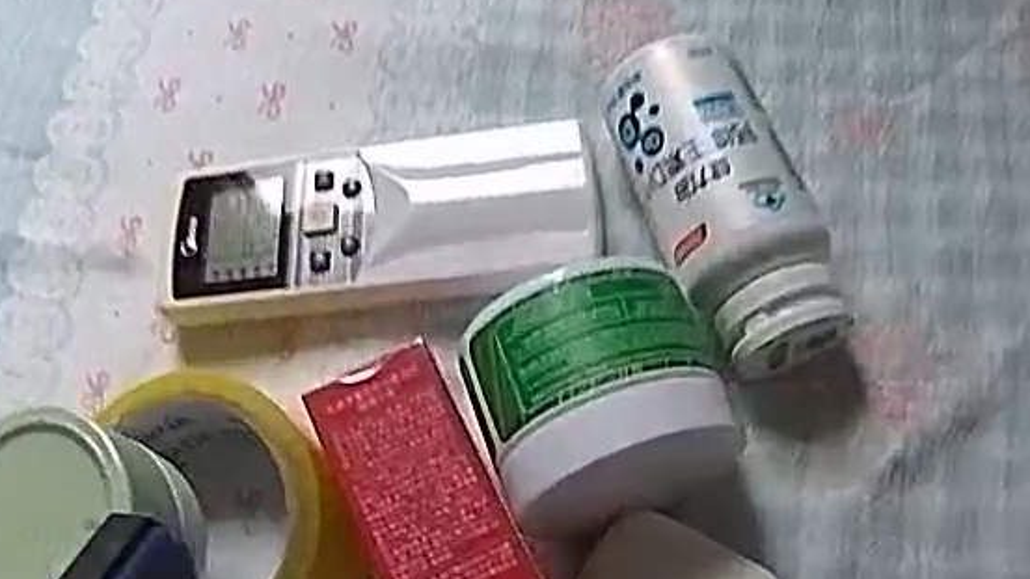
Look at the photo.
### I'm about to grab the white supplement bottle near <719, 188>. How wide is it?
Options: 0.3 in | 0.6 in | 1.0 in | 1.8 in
1.8 in

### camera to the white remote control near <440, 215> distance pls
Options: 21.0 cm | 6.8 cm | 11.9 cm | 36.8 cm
36.8 cm

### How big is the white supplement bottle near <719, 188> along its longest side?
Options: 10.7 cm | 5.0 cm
10.7 cm

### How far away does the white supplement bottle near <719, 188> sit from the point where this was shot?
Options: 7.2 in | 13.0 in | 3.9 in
13.0 in

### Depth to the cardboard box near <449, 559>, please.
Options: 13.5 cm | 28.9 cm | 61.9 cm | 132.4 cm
28.9 cm

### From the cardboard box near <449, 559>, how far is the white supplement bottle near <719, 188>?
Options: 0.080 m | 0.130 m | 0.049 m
0.130 m

